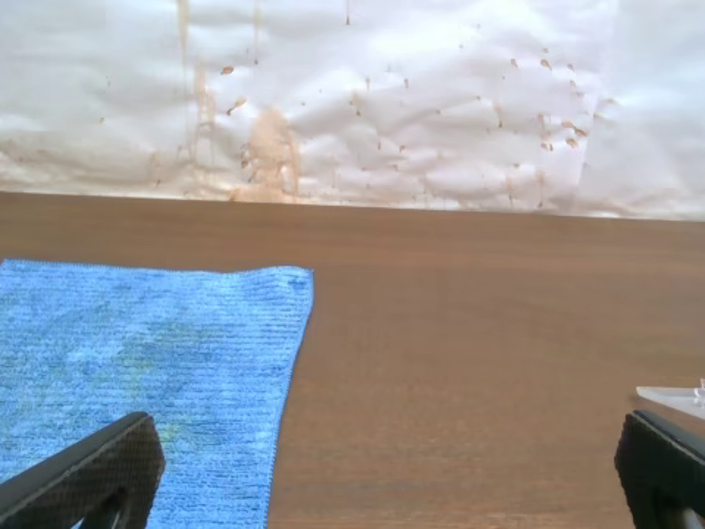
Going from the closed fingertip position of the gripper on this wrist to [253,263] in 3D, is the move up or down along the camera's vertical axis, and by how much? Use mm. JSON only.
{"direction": "up", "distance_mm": 37}

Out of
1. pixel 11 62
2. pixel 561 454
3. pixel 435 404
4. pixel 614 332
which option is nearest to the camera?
pixel 561 454

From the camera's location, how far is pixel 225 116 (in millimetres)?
581

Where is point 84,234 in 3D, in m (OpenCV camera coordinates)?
(-0.292, -0.033, 0.534)

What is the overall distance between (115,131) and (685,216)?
73.7cm

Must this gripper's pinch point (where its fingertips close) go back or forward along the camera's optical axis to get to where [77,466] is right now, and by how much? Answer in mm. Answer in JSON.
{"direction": "back", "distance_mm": 18}

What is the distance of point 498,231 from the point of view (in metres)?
0.561

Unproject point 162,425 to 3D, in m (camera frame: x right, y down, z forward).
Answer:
(-0.119, 0.101, 0.305)

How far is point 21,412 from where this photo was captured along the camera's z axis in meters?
0.313

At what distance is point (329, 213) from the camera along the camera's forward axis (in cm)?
59.3

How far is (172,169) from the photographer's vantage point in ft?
2.015

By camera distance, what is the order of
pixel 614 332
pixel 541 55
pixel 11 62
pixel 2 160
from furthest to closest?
pixel 2 160 > pixel 11 62 > pixel 541 55 > pixel 614 332

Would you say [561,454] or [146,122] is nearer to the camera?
[561,454]

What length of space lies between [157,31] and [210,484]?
19.40 inches

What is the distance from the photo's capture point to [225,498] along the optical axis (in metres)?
0.262

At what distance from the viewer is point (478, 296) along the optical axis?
0.441 metres

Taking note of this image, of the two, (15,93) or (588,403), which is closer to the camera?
(588,403)

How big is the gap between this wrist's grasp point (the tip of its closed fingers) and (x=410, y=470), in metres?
0.206

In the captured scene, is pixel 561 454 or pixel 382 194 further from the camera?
pixel 382 194

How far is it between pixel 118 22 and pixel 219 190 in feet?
0.696

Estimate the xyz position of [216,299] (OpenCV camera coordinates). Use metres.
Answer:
(-0.119, 0.030, 0.426)

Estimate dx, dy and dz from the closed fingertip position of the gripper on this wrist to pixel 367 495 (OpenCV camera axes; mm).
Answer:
(3, 94, 170)

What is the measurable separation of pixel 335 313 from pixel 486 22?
0.364 m

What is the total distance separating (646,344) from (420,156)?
0.328 meters

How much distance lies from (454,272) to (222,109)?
337 mm

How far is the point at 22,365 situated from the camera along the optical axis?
1.151ft

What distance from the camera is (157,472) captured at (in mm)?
103
